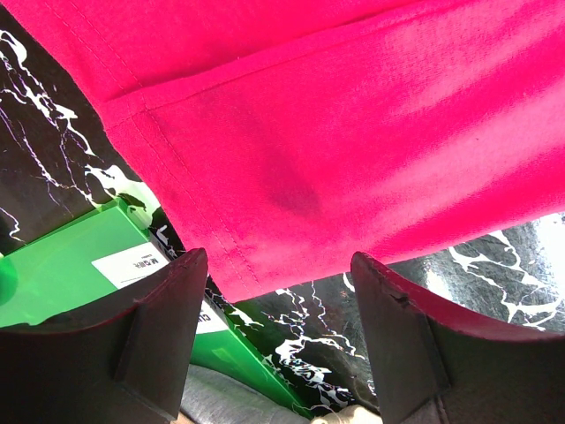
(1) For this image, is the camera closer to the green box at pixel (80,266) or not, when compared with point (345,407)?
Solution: yes
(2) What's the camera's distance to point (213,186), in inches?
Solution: It's 5.9 inches away.
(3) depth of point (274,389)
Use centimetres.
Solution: It's about 23.1 centimetres away.
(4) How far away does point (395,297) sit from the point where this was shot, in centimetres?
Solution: It's 9.5 centimetres away.
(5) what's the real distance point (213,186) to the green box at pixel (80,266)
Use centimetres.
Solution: Roughly 11.1 centimetres in a straight line.
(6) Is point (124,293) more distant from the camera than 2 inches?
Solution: yes
